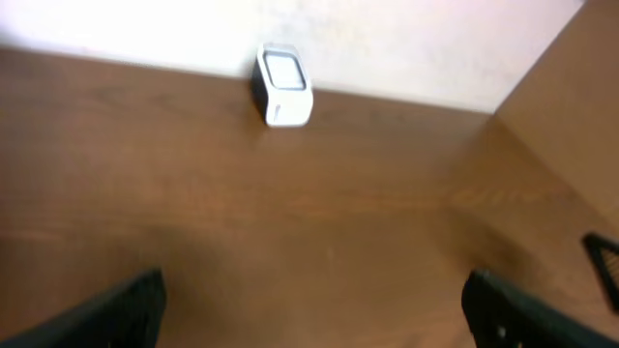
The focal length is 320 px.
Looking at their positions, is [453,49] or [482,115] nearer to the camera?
[453,49]

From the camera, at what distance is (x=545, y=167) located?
867 millimetres

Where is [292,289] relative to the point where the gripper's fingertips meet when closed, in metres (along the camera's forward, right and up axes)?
(0.263, -0.021, -0.097)

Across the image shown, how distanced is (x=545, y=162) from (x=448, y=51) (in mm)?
448

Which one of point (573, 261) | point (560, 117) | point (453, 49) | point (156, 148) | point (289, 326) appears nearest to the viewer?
point (289, 326)

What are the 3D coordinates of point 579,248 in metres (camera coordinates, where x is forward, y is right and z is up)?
(0.639, 0.551, -0.153)

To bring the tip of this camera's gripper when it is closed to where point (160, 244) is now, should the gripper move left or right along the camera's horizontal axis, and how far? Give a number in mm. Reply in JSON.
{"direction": "left", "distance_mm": 164}

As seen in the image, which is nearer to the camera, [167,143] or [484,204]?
[167,143]

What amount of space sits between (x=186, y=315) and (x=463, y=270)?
1.297ft

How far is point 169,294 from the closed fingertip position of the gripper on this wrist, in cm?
26.9

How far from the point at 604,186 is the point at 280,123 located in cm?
83.5

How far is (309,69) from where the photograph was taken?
0.666m

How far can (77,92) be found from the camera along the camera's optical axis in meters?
0.445

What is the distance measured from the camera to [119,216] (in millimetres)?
344

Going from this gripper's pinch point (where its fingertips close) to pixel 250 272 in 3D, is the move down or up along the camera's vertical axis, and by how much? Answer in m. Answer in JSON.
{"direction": "down", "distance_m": 0.076}

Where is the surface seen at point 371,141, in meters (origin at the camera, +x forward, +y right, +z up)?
(0.634, 0.121, 0.067)

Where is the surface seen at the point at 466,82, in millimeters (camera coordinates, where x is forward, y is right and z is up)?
(866, 429, 255)

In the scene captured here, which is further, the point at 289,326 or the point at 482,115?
the point at 482,115

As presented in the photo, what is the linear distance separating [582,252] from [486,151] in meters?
0.294

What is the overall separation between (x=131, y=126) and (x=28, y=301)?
0.807 feet

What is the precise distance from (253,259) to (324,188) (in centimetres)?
17.0

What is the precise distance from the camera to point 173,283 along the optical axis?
1.040ft

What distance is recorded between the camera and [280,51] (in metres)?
0.558

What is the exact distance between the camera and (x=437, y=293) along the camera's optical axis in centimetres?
42.9

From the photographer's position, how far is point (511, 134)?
943mm

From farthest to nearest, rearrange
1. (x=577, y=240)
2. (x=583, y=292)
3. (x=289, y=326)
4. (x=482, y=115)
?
1. (x=482, y=115)
2. (x=577, y=240)
3. (x=583, y=292)
4. (x=289, y=326)

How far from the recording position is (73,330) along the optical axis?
0.061m
